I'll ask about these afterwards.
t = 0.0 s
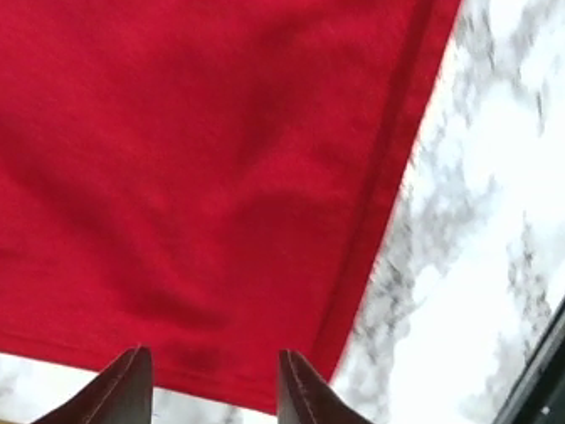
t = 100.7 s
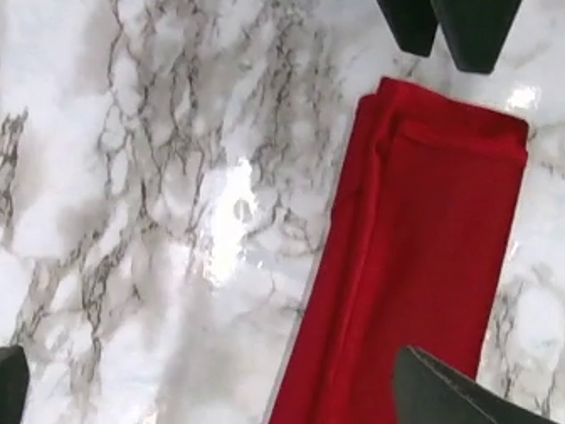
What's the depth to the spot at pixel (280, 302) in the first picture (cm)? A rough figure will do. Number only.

21

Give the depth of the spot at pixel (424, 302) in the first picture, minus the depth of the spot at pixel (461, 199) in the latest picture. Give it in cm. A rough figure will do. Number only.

-11

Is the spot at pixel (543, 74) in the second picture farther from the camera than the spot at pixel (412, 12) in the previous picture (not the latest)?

yep

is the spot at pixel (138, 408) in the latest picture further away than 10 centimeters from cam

yep

